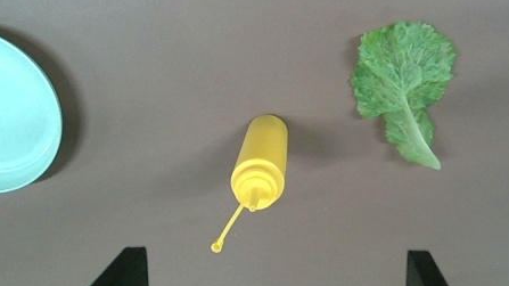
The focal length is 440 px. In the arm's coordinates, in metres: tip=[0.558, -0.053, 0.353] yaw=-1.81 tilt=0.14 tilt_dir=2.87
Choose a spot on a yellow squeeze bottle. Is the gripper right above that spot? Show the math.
Yellow squeeze bottle: at (260, 165)
Spot straight below the gripper: (298, 74)
Error right in the image ≈ -0.033 m
Error up in the image ≈ -0.055 m
Image right, in the arm's axes = (cos(yaw), sin(yaw)) = (cos(-1.81), sin(-1.81)) = (-0.237, -0.972)
Image up, in the arm's axes = (-sin(yaw), cos(yaw)) = (0.972, -0.237)
Move = error right × image right + error up × image up = -0.033 × (-0.237, -0.972) + (-0.055) × (0.972, -0.237) = (-0.046, 0.045) m
Target = tip + move = (0.558, -0.053) + (-0.046, 0.045) = (0.512, -0.008) m
Distance to move = √((-0.046)² + 0.045²) = 0.064 m
Lined up (within 0.02 m)? 0.064 ≥ 0.02, so no
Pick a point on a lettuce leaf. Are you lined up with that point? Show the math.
Lettuce leaf: at (402, 82)
Spot straight below the gripper: (298, 74)
Error right in the image ≈ 0.115 m
Error up in the image ≈ -0.006 m
Image right, in the arm's axes = (cos(yaw), sin(yaw)) = (cos(-1.81), sin(-1.81)) = (-0.237, -0.972)
Image up, in the arm's axes = (-sin(yaw), cos(yaw)) = (0.972, -0.237)
Move = error right × image right + error up × image up = 0.115 × (-0.237, -0.972) + (-0.006) × (0.972, -0.237) = (-0.033, -0.110) m
Target = tip + move = (0.558, -0.053) + (-0.033, -0.110) = (0.525, -0.163) m
Distance to move = √((-0.033)² + (-0.110)²) = 0.115 m
Lined up (within 0.02 m)? 0.115 ≥ 0.02, so no
